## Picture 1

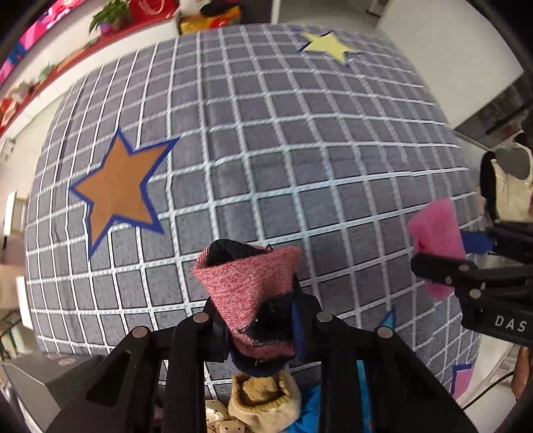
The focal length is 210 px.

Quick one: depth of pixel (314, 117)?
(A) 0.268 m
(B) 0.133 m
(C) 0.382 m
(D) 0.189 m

(D) 0.189 m

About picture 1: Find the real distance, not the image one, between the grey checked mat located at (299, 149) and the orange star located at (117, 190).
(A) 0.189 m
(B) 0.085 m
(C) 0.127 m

(A) 0.189 m

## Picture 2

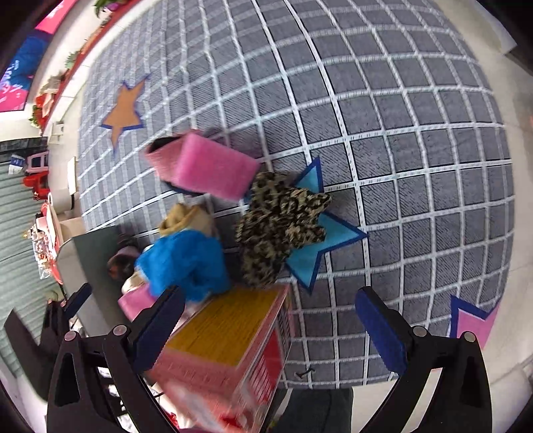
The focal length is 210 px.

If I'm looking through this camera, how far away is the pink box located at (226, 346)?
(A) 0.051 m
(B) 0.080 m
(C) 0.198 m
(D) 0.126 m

(D) 0.126 m

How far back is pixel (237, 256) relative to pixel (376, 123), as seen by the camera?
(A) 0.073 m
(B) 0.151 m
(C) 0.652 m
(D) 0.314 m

(A) 0.073 m

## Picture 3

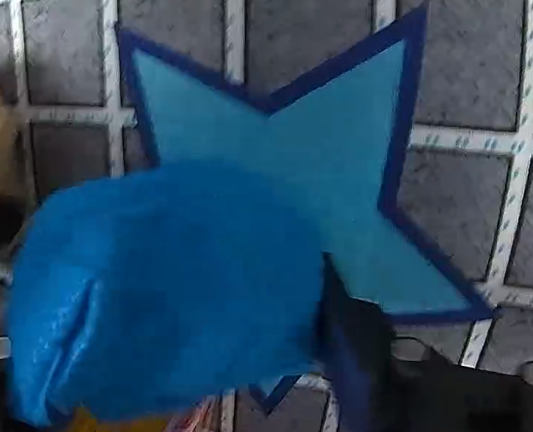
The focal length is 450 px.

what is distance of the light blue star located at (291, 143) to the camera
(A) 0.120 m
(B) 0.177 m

(A) 0.120 m

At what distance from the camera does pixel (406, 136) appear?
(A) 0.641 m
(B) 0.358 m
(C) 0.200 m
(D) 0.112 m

(D) 0.112 m

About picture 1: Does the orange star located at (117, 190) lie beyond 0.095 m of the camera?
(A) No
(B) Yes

(B) Yes

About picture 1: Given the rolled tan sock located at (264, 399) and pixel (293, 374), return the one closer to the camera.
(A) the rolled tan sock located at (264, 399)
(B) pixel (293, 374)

(A) the rolled tan sock located at (264, 399)

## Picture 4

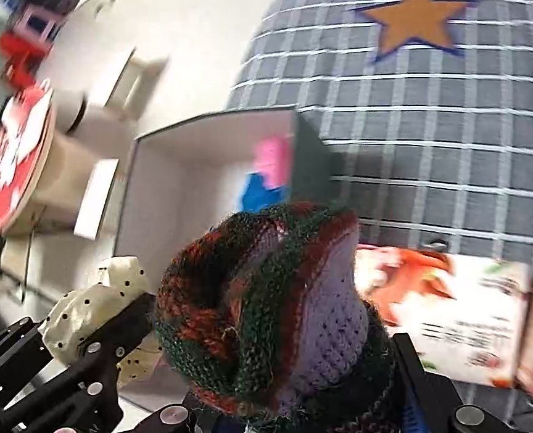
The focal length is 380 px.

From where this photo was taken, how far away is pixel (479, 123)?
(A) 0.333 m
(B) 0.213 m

(A) 0.333 m

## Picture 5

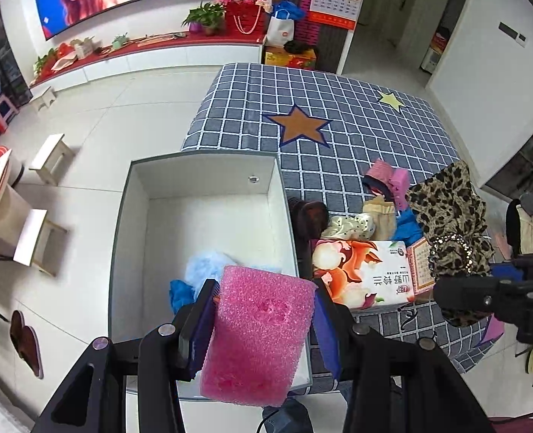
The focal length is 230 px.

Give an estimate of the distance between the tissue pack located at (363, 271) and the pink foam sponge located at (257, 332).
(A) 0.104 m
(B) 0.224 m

(B) 0.224 m

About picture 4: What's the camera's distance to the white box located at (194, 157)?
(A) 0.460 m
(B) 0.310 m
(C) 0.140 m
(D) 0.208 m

(A) 0.460 m

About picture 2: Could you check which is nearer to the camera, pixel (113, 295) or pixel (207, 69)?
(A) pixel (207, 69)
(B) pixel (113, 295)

(A) pixel (207, 69)

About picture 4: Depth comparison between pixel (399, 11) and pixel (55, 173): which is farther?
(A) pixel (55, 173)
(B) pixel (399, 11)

(A) pixel (55, 173)

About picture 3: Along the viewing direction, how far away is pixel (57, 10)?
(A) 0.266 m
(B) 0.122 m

(B) 0.122 m

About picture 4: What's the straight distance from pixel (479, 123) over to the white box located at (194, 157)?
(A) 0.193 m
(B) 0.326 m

(B) 0.326 m

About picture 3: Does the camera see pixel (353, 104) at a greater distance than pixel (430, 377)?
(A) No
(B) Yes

(B) Yes

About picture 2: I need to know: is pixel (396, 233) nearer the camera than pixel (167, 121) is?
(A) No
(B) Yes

(B) Yes

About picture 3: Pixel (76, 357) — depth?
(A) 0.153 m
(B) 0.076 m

(B) 0.076 m

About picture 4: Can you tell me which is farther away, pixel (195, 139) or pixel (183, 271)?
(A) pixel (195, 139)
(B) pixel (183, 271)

(A) pixel (195, 139)

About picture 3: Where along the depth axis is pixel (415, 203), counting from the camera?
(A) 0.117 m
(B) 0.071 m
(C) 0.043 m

(A) 0.117 m

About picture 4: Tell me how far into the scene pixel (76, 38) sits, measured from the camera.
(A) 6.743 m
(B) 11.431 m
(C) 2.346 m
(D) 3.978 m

(C) 2.346 m

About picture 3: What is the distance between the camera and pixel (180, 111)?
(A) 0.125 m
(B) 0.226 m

(A) 0.125 m

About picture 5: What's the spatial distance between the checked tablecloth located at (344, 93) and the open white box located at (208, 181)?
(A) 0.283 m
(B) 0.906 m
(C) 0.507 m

(C) 0.507 m

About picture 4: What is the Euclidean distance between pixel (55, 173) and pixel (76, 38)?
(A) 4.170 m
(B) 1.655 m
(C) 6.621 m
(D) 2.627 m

(B) 1.655 m

